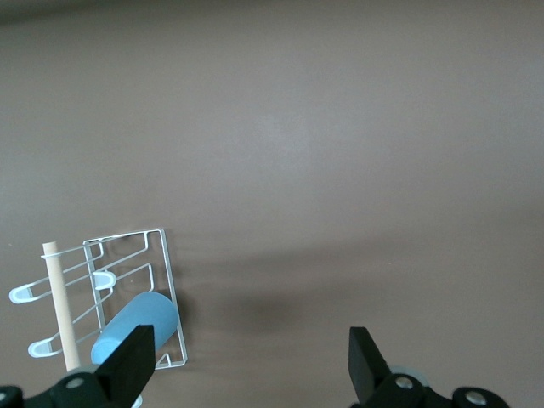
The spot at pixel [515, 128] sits 0.499 metres from the camera.
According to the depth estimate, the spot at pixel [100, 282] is 0.385 metres from the camera.
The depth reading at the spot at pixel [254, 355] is 0.542 metres.
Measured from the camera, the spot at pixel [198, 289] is 0.538 metres away.
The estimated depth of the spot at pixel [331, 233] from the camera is 0.523 metres.
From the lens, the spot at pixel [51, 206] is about 0.540 metres away.
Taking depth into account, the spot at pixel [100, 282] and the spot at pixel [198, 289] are 0.179 metres apart.
